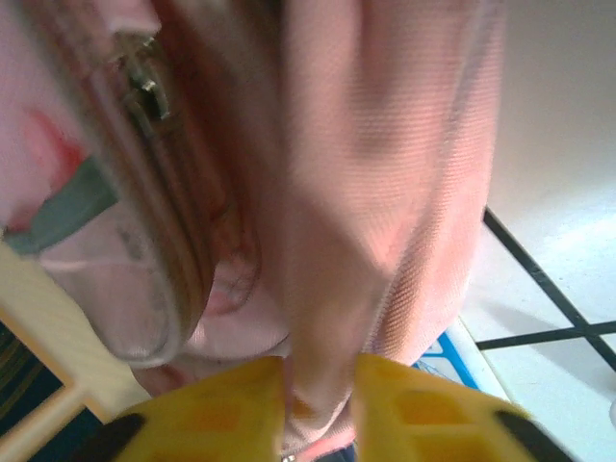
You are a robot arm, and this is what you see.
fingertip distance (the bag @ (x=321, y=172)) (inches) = 2
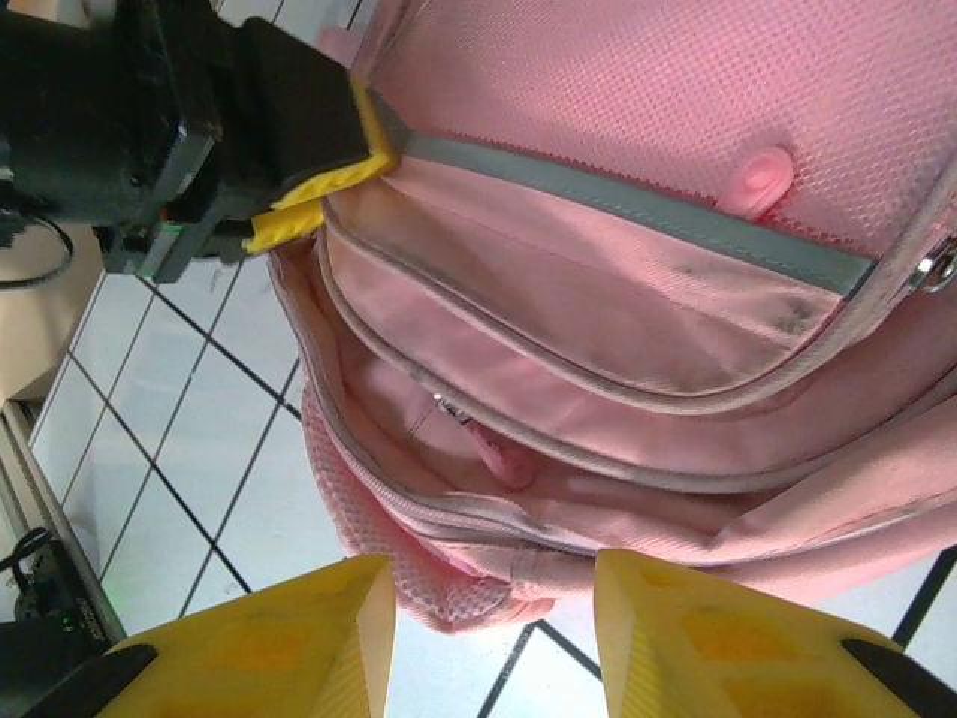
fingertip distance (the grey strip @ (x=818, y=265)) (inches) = 4
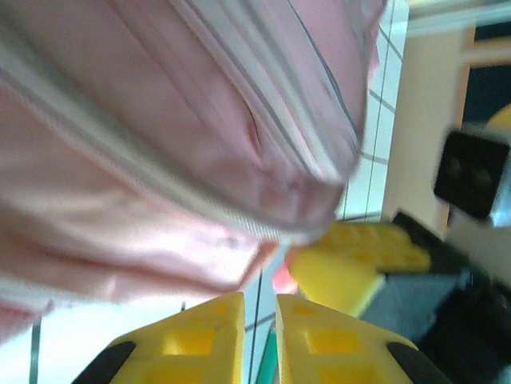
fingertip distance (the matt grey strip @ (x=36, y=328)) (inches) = 6
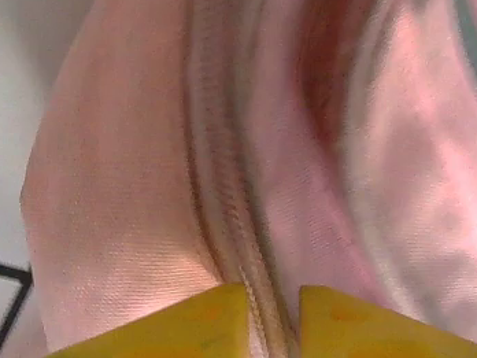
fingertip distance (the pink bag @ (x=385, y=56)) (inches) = 2
